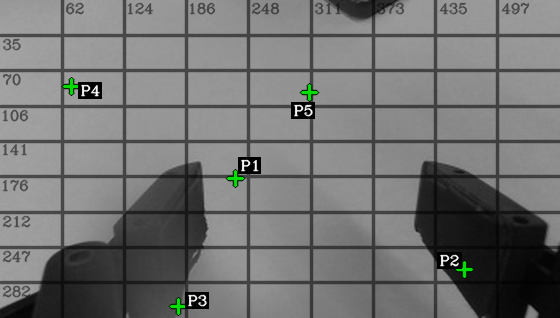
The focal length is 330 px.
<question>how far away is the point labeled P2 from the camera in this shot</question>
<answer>About 7.5 cm</answer>
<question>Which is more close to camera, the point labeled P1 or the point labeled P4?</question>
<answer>The point labeled P1</answer>
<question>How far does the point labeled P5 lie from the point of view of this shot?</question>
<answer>About 17.5 cm</answer>
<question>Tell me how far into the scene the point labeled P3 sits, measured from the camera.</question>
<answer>About 13.3 cm</answer>
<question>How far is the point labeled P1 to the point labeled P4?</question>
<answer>About 11.7 cm</answer>
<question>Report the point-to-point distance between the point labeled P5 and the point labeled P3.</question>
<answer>About 11.7 cm</answer>
